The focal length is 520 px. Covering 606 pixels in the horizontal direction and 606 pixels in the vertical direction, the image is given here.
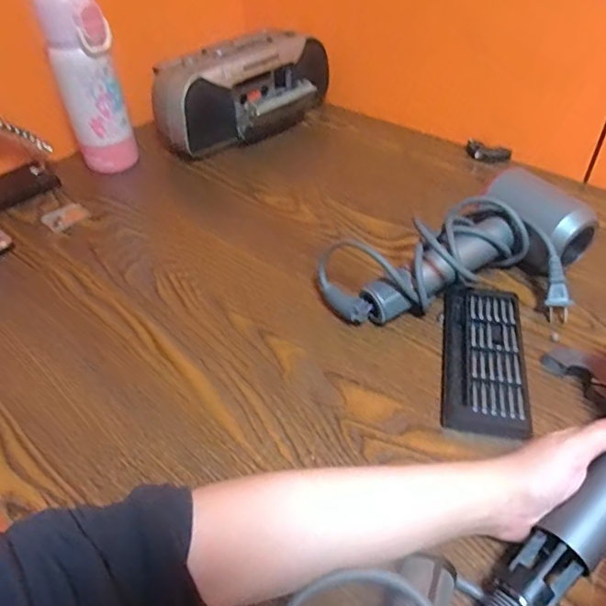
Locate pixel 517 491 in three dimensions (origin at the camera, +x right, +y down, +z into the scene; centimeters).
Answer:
(12.8, 11.3, 31.2)

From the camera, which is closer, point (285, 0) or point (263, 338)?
point (263, 338)

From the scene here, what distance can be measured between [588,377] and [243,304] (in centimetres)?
30.8

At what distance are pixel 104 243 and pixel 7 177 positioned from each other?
226 millimetres

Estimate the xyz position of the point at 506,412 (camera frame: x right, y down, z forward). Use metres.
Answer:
(0.156, 0.084, 0.399)

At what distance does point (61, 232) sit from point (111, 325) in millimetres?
203

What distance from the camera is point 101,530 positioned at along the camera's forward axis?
0.228m

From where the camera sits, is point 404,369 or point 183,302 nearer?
point 404,369

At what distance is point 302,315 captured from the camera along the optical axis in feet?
1.641

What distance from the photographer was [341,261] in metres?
0.540

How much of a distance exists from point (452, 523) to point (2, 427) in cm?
36.0

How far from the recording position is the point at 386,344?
1.546ft

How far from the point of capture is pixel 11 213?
647 millimetres

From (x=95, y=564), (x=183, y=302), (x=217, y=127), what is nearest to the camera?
(x=95, y=564)

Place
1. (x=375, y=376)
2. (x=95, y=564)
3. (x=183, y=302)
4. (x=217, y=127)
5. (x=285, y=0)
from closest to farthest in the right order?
1. (x=95, y=564)
2. (x=375, y=376)
3. (x=183, y=302)
4. (x=217, y=127)
5. (x=285, y=0)

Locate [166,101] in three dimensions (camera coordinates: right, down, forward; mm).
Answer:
(-173, -256, 660)

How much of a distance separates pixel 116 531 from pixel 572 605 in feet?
0.899

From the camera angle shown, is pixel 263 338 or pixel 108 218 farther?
pixel 108 218

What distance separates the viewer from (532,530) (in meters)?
0.317

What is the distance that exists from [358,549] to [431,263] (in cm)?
27.8

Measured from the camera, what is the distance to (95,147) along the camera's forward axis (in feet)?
2.166

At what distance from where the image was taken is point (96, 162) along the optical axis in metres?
0.692

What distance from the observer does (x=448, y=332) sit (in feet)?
1.536
